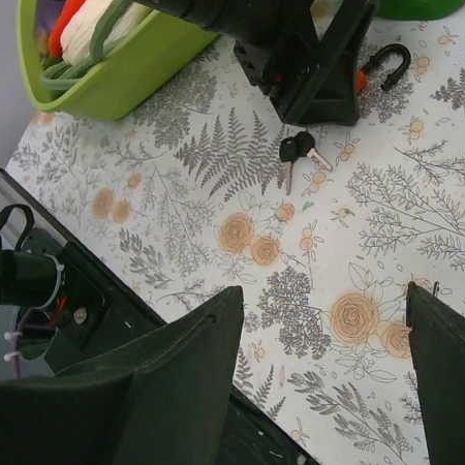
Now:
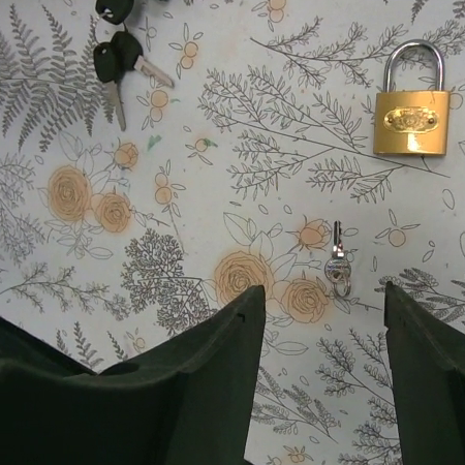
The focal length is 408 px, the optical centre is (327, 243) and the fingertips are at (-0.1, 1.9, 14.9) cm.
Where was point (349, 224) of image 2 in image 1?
[446, 285]
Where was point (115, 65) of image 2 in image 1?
[294, 152]
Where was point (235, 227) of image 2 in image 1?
[356, 275]
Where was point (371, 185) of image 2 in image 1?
out of view
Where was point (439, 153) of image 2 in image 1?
out of view
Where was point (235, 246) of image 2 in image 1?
[353, 289]
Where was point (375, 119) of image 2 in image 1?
out of view
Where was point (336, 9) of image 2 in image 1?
[458, 136]
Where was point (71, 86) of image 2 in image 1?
[258, 161]
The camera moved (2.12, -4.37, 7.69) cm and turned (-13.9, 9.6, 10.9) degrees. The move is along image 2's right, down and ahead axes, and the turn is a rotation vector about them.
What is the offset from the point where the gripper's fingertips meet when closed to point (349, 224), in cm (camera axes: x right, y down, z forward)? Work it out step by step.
Match in image 1: (446, 285)
Lens distortion: small
With the camera's turn undone = (446, 285) rotated by (13.9, -9.6, -10.9) degrees = (372, 170)
Parallax in y = 170 - 224 = -54 px
Pixels from centre = 170 - 243 = -73 px
Depth = (focal length · move down - pixels from centre · move ahead) / parallax = (408 · (-4.37) - (-73) · 7.69) / (-54) = (-1782.96 - (-561.37)) / (-54) = -1221.59 / (-54) = 22.6 cm
Right of the camera = (x - centre x) · depth / focal length = (349 - 327) · 22.6 / 408 = 1.2 cm
Down from the camera = (y - centre y) · depth / focal length = (224 - 243) · 22.6 / 408 = -1.1 cm
From the fingertips = (right, down, depth) - fingertips = (1.2, -1.1, 22.6) - (-0.1, 1.9, 14.9) = (1.3, -3.0, 7.7) cm
Would closing now pinch that exact spot? no
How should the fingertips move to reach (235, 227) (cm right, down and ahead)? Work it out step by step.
Match in image 1: (356, 275)
Lens distortion: small
With the camera's turn undone = (356, 275) rotated by (13.9, -9.6, -10.9) degrees = (284, 176)
Parallax in y = 176 - 227 = -51 px
Pixels from centre = 176 - 243 = -67 px
Depth = (focal length · move down - pixels from centre · move ahead) / parallax = (408 · (-4.37) - (-67) · 7.69) / (-51) = (-1782.96 - (-515.23)) / (-51) = -1267.73 / (-51) = 24.9 cm
Right of the camera = (x - centre x) · depth / focal length = (235 - 327) · 24.9 / 408 = -5.6 cm
Down from the camera = (y - centre y) · depth / focal length = (227 - 243) · 24.9 / 408 = -1.0 cm
From the fingertips = (right, down, depth) - fingertips = (-5.6, -1.0, 24.9) - (-0.1, 1.9, 14.9) = (-5.5, -2.9, 10.0) cm
Would closing now pinch that exact spot? no
